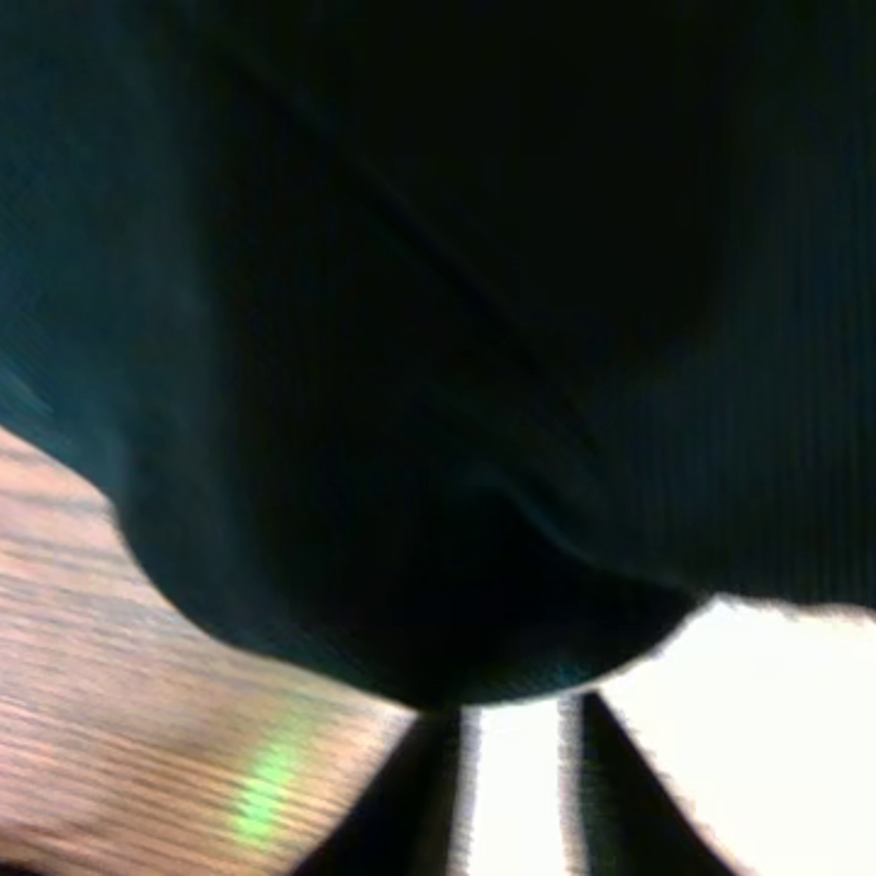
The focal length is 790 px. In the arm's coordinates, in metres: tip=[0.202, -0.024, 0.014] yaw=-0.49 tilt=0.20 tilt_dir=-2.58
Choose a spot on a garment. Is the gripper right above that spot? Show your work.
Garment: at (538, 422)
Where the gripper would land: (536, 561)
Error right in the image ≈ 0.000 m
Error up in the image ≈ 0.027 m
Image right, in the arm's axes = (cos(yaw), sin(yaw)) = (cos(-0.49), sin(-0.49)) = (0.882, -0.471)
Image up, in the arm's axes = (-sin(yaw), cos(yaw)) = (0.471, 0.882)
Move = error right × image right + error up × image up = 0.000 × (0.882, -0.471) + 0.027 × (0.471, 0.882) = (0.013, 0.024) m
Target = tip + move = (0.202, -0.024) + (0.013, 0.024) = (0.215, 0.000) m
Distance to move = √(0.013² + 0.024²) = 0.027 m
Lined up (within 0.02 m)? 0.027 ≥ 0.02, so no
